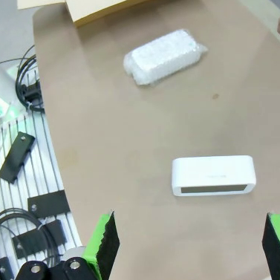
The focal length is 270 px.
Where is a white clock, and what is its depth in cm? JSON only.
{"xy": [213, 175], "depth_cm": 41.4}
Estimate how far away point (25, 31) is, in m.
2.000
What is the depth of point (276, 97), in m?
0.557
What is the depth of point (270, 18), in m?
1.910
